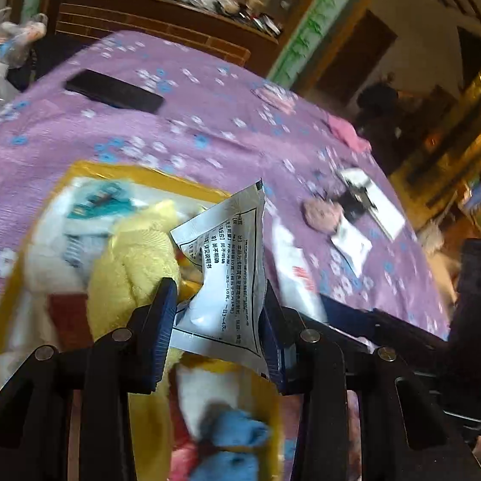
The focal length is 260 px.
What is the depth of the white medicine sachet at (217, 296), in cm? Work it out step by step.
Real span: about 7.0 cm
Opposite edges: (216, 204), (218, 358)
Span in the image = sqrt((218 - 216)^2 + (358 - 204)^2) = 154 px
Distance = focal length * real span / span in the image = 260 * 7.0 / 154 = 11.8 cm
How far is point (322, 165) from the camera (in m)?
0.496
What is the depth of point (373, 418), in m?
0.048
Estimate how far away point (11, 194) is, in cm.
20.0
